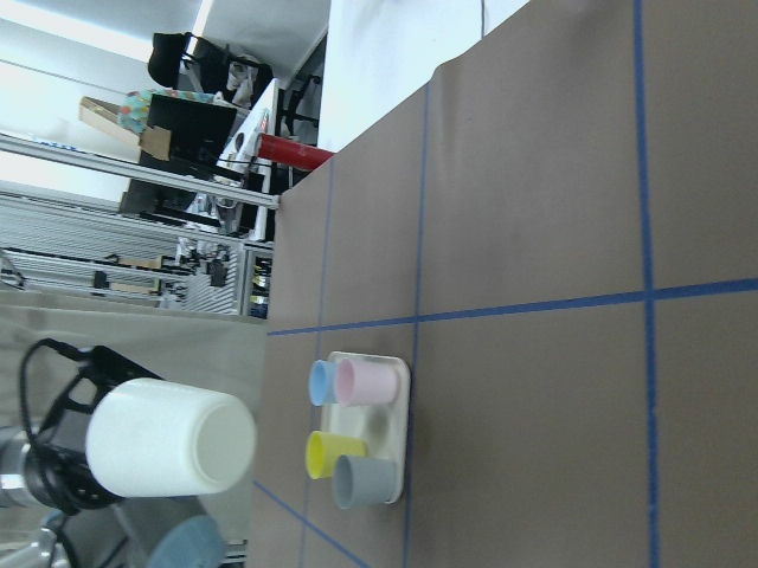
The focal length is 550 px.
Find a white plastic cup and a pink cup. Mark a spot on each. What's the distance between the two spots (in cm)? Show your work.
White plastic cup: at (164, 438), depth ≈ 35.7 cm
Pink cup: at (364, 383), depth ≈ 81.9 cm
Gap across the image ≈ 12.7 cm
Depth gap = 81.9 - 35.7 = 46.2 cm
Total distance = sqrt(gap across the image^2 + depth gap^2) = sqrt(12.7^2 + 46.2^2) = 47.9 cm
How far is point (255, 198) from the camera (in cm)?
154.9
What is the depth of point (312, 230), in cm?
132.7
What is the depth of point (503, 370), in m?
0.653
